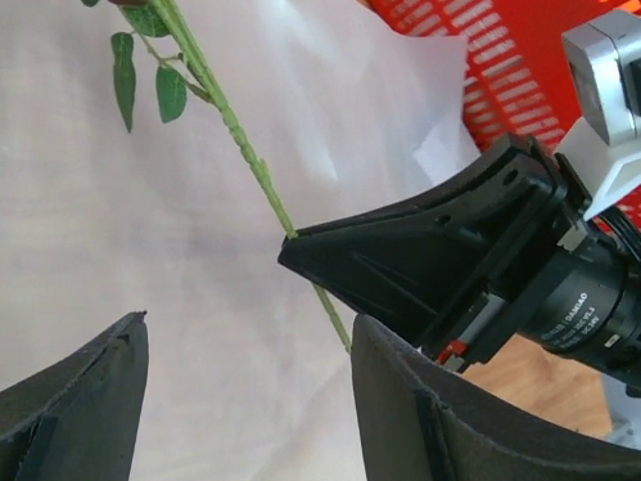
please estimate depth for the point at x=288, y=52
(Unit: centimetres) Around 47.2 cm
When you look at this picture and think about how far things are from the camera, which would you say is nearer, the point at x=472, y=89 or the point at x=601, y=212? The point at x=601, y=212
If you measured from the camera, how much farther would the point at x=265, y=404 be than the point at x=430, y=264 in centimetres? Around 11.8 cm
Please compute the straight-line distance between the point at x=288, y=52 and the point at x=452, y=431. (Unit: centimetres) Around 43.6 cm
